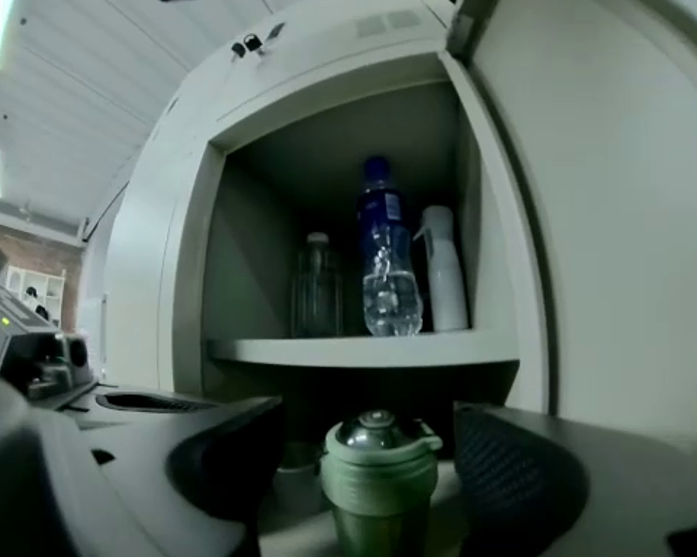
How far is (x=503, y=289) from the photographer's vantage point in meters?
0.150

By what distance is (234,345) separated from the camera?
19.8cm

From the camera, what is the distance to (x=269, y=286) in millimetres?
323

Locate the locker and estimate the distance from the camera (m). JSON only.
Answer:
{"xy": [179, 232], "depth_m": 0.181}

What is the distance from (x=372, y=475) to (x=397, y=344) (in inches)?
3.47

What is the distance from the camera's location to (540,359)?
0.212 feet

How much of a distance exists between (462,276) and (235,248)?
322 millimetres

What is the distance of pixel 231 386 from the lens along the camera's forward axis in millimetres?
230

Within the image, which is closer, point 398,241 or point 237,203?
point 398,241

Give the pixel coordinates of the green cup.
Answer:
(378, 508)

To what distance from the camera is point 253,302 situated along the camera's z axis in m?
0.289

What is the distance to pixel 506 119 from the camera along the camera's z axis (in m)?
0.091

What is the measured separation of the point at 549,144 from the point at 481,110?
44mm

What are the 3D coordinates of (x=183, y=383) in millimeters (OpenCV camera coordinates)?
(-146, 88, 156)

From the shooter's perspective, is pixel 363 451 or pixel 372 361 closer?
pixel 363 451

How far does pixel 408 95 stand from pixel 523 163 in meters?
0.169

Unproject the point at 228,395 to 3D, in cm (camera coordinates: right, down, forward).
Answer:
(-14.4, 13.5, 22.3)

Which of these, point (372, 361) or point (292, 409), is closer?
point (372, 361)

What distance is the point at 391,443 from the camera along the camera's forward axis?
0.387ft
